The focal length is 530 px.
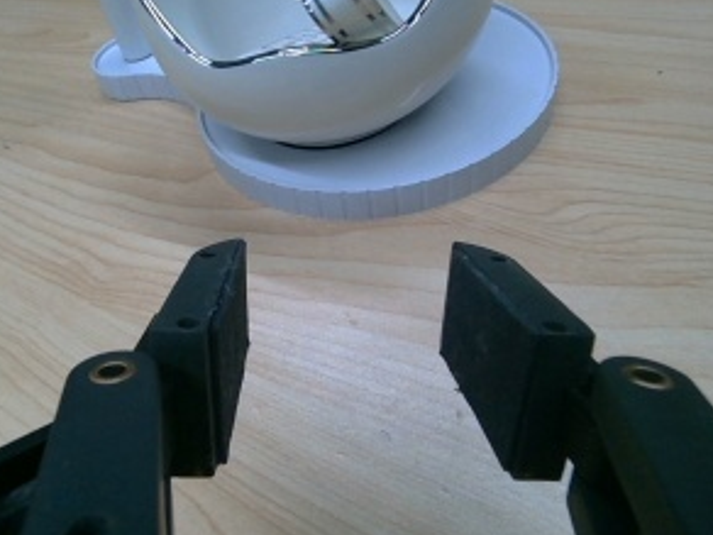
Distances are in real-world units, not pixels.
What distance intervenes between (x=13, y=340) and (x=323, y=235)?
0.129 metres

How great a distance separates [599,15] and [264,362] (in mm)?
250

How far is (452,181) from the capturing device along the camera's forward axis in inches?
8.13

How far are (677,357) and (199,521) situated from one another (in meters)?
0.147

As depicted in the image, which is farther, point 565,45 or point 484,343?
point 565,45

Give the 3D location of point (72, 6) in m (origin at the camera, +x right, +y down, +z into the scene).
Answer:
(-0.224, -0.206, 0.395)

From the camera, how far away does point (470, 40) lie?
0.626ft

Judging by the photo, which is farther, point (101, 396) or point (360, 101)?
point (360, 101)

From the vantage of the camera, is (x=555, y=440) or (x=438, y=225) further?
(x=438, y=225)

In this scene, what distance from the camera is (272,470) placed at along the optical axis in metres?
0.155

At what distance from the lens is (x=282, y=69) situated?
16.5cm

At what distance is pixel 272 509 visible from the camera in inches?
5.84

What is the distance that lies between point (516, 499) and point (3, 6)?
51.8cm

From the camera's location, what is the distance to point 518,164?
22.2 cm

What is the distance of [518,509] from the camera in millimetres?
143

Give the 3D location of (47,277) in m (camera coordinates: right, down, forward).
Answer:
(-0.131, 0.004, 0.213)

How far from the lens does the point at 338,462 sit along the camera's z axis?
155mm

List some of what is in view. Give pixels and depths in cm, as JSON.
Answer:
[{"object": "ribbed cylinder", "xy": [347, 8], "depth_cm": 15.4}]
